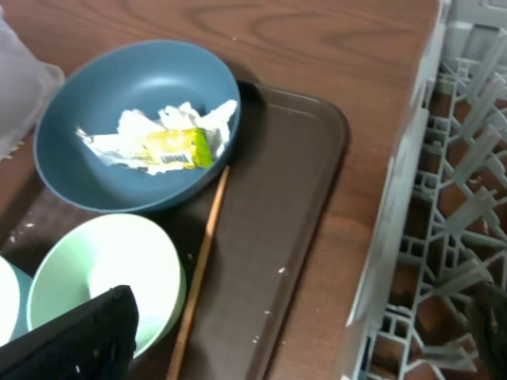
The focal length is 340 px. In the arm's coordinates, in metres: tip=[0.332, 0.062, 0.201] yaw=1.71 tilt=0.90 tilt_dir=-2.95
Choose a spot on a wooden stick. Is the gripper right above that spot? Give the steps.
Wooden stick: pixel (189, 310)
Going straight down, the gripper lands at: (316, 346)
Error right in the picture ≈ -0.109 m
Error up in the picture ≈ 0.027 m
Picture right, in the arm's axes = (cos(yaw), sin(yaw)) = (cos(1.71), sin(1.71)) = (-0.139, 0.990)
Picture up, in the arm's axes = (-sin(yaw), cos(yaw)) = (-0.990, -0.139)
Move = error right × picture right + error up × picture up = -0.109 × (-0.139, 0.990) + 0.027 × (-0.990, -0.139) = (-0.012, -0.112) m
New position = tip + move = (0.332, 0.062) + (-0.012, -0.112) = (0.320, -0.050) m
Distance to move = √((-0.012)² + (-0.112)²) = 0.113 m
Lined up (within 0.02 m)? 0.113 ≥ 0.02, so no
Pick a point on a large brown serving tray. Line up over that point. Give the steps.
Large brown serving tray: pixel (293, 137)
Going straight down, the gripper lands at: (316, 346)
Error right in the picture ≈ -0.021 m
Error up in the picture ≈ 0.203 m
Picture right, in the arm's axes = (cos(yaw), sin(yaw)) = (cos(1.71), sin(1.71)) = (-0.139, 0.990)
Picture up, in the arm's axes = (-sin(yaw), cos(yaw)) = (-0.990, -0.139)
Move = error right × picture right + error up × picture up = -0.021 × (-0.139, 0.990) + 0.203 × (-0.990, -0.139) = (-0.198, -0.049) m
New position = tip + move = (0.332, 0.062) + (-0.198, -0.049) = (0.134, 0.013) m
Distance to move = √((-0.198)² + (-0.049)²) = 0.204 m
Lined up before moving (within 0.02 m)? 0.204 ≥ 0.02, so no
